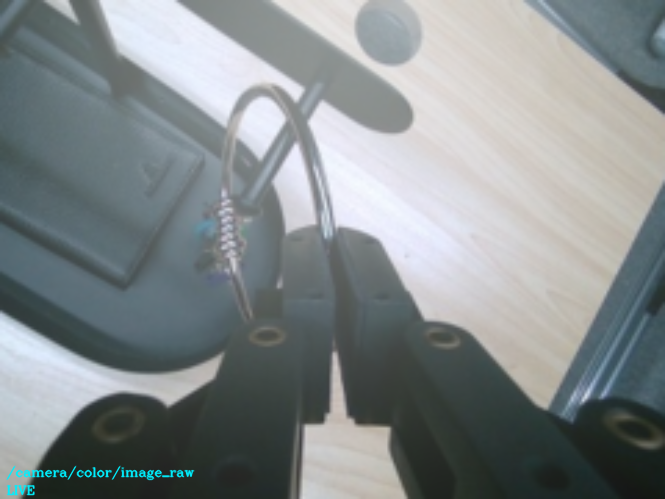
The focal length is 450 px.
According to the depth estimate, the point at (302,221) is 30.3cm from the camera.
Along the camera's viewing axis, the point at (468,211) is 33.7cm out.
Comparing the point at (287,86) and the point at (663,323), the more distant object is the point at (663,323).
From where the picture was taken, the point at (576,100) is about 36.3cm away.
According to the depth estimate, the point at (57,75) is 25.5cm from the camera.
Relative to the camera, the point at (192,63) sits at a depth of 28.5cm.
